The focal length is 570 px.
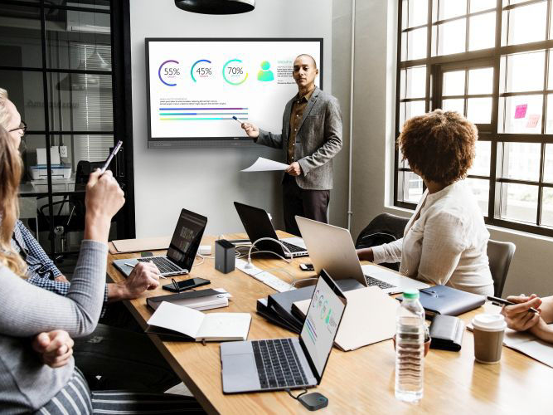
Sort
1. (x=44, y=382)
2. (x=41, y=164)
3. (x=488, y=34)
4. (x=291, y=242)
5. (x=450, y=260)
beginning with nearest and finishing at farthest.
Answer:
(x=44, y=382) < (x=450, y=260) < (x=291, y=242) < (x=488, y=34) < (x=41, y=164)

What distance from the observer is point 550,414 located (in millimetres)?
1206

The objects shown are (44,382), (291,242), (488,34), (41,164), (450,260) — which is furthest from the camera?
(41,164)

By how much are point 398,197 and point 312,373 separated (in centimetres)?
359

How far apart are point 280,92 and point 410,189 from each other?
4.54ft

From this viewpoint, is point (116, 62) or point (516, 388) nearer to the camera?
point (516, 388)

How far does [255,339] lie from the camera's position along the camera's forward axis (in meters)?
1.70

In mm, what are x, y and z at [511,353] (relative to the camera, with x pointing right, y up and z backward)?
(638, -396, -1534)

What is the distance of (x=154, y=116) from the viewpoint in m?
4.84

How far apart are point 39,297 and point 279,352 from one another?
0.63 m

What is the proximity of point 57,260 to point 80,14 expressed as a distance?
1.96 metres

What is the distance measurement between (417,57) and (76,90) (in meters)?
2.73

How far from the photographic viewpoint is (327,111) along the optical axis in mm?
4591

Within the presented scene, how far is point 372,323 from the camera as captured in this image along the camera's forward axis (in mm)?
1720

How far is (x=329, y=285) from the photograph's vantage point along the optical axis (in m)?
1.35

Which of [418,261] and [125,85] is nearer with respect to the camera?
[418,261]

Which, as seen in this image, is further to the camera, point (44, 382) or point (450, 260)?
point (450, 260)

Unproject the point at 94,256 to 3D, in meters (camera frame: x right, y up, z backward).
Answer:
(-0.45, -0.12, -1.45)

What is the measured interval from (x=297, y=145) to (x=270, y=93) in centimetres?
58

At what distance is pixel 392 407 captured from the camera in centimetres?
126

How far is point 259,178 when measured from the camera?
17.2 ft

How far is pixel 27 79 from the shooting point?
4.50 metres

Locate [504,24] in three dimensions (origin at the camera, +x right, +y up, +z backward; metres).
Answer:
(1.52, 1.22, -3.77)
